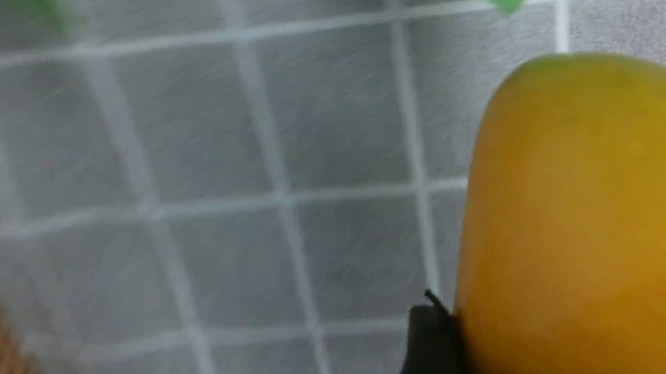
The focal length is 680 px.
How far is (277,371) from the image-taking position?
0.20 metres

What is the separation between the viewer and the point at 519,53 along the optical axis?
6.15 inches

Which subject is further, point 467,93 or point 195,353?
point 195,353

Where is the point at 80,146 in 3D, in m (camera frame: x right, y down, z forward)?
(-0.065, -0.010, 0.180)

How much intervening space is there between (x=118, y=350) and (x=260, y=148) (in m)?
0.08

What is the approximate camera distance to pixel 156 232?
7.38 inches

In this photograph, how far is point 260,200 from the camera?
180 mm

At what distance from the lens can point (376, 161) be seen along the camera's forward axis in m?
0.17

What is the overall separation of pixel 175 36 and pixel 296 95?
0.03 metres

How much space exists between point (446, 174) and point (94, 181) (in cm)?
9.2

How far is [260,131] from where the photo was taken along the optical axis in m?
0.17

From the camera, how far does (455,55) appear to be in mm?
158

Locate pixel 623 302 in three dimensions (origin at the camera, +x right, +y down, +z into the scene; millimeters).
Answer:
(31, 12, 73)

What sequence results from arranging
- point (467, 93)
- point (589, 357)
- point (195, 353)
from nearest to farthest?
point (589, 357) → point (467, 93) → point (195, 353)

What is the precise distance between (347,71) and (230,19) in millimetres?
30

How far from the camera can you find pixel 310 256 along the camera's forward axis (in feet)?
0.61

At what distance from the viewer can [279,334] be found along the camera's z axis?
0.20m

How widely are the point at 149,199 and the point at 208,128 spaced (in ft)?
0.09

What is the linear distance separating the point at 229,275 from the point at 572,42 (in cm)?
10.7

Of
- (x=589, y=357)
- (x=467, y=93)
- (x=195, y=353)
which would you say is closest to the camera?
(x=589, y=357)

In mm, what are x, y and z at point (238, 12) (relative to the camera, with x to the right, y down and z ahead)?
(-22, -40, 160)

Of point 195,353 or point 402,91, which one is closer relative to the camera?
point 402,91
